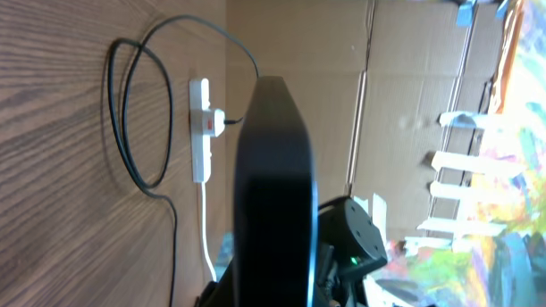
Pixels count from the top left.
> How far from the socket @ column 200, row 128 is the surface at column 176, row 145? No need to be exact. Write numbers in words.
Eighty-one millimetres.
> Give the 3D distance separating the surface at column 201, row 265 and the surface at column 454, row 297. No need to be exact. Write numbers in words.
One thousand seventy-eight millimetres.
> What is the depth value of the socket @ column 200, row 128? No need to be exact. Write numbers in words.
Five hundred forty-nine millimetres.
> Checking: how far is the surface at column 332, row 160 from the surface at column 206, row 176? No need to be exact. Write numbers in words.
Five hundred twenty-eight millimetres.
> So how far away from us is the surface at column 332, row 160 in this picture? No need to be exact. Write numbers in words.
One thousand five millimetres.
> Which has more distance from the camera: the surface at column 176, row 145 or the surface at column 201, row 265?
The surface at column 201, row 265.
> Work out how much farther the surface at column 454, row 297 lies from the camera than the surface at column 347, row 127 does. No need to be exact. Write numbers in words.
One hundred ninety millimetres.
> From the surface at column 347, row 127, how far is the surface at column 465, row 206? No need to be exact. Write numbers in words.
Five hundred forty-one millimetres.
